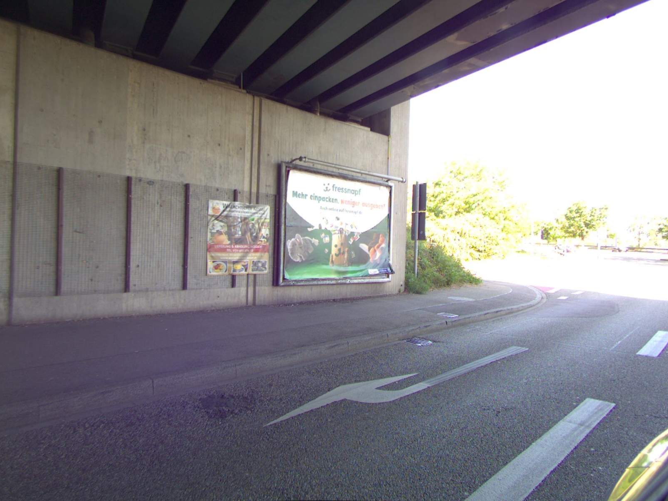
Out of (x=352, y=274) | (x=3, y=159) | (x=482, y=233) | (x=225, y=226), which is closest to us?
(x=3, y=159)

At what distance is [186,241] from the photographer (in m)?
7.96

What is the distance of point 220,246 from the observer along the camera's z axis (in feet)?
27.8

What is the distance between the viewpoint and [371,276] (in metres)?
11.4

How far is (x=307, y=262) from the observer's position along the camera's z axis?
9.87 meters

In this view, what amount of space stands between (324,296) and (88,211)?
219 inches

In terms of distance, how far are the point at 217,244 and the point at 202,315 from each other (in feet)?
5.01

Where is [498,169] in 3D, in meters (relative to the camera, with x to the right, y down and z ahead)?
(23.88, -11.31, 60.92)

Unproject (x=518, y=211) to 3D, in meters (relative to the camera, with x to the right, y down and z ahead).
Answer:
(25.27, -5.16, 57.59)

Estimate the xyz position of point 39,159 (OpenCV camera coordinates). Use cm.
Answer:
(-464, -138, 638)

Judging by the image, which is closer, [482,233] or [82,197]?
[82,197]

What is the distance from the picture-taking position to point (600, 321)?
9.28m

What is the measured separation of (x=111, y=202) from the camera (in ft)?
23.3

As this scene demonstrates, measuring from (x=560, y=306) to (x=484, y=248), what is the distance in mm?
39392

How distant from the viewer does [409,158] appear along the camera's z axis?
496 inches

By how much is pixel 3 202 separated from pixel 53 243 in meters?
0.88

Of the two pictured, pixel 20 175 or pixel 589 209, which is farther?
pixel 589 209

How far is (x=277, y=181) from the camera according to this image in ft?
30.8

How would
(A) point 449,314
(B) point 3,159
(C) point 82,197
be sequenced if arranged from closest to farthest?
(B) point 3,159, (C) point 82,197, (A) point 449,314

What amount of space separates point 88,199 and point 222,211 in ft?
8.07

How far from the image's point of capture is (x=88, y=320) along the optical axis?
266 inches

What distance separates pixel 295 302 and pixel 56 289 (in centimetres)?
467

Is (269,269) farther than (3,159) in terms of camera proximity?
Yes
